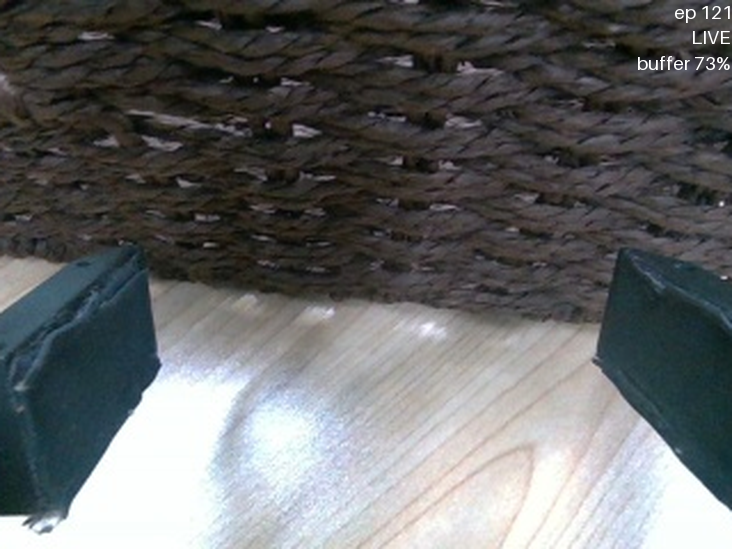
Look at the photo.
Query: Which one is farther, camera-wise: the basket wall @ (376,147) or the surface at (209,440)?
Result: The surface at (209,440).
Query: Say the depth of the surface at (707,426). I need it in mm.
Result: 68mm.
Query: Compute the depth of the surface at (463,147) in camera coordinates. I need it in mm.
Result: 88mm.
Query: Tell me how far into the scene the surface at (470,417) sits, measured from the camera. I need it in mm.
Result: 131mm.
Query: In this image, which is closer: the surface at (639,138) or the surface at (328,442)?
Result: The surface at (639,138).
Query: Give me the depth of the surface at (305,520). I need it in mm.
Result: 118mm.
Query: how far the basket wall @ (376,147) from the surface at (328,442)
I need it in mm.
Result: 77mm.
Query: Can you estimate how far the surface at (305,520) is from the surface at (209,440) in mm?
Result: 31mm.
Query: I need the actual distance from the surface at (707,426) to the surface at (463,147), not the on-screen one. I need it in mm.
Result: 55mm.
